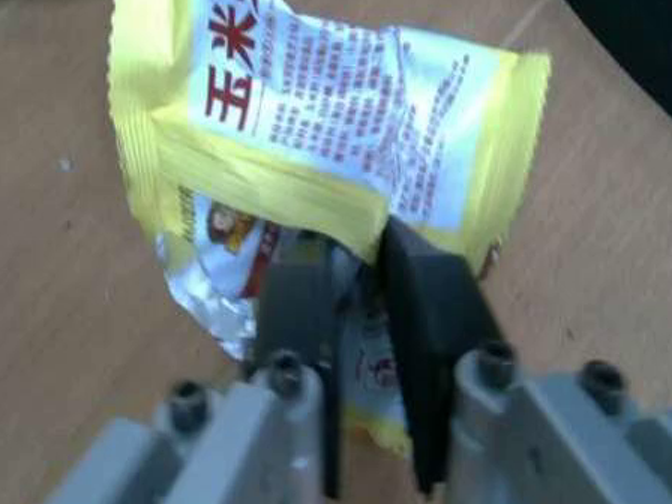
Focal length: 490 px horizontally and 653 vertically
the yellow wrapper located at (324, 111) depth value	13.1 cm
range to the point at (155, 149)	12.5 cm
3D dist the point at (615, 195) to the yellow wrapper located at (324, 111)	8.4 cm
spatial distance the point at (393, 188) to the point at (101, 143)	9.9 cm
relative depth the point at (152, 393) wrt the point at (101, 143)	-2.5 cm
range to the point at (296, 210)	12.5 cm
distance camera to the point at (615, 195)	14.1 cm
